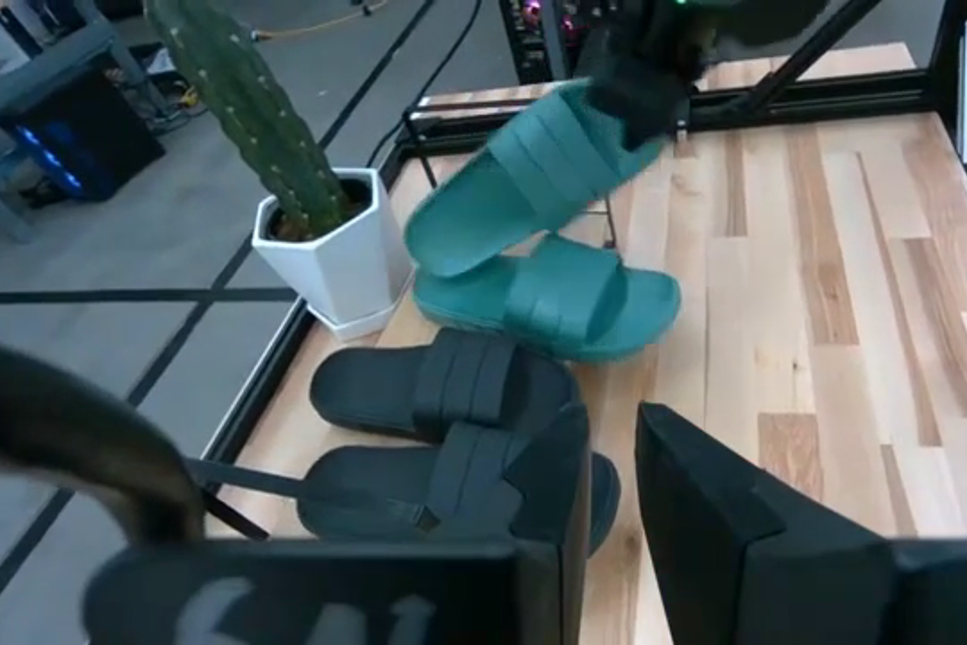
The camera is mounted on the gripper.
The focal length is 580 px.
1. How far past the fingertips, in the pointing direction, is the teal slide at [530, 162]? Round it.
About 36cm along the axis.
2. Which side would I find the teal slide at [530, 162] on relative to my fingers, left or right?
Left, as far as I can tell.
